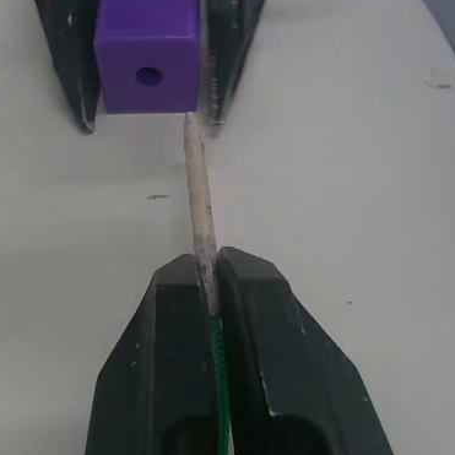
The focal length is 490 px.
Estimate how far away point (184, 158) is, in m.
0.13
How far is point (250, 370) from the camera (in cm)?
6.4
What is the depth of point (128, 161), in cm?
13.5
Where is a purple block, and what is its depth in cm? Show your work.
Location: (147, 59)
Edge pixels: (95, 42), (200, 42)
Span in the image = 200 − 95 = 105 px
True span ≈ 2.7 cm
Distance from the camera = focal length × true span ÷ span in the image = 490 × 2.7 ÷ 105 = 12.6 cm
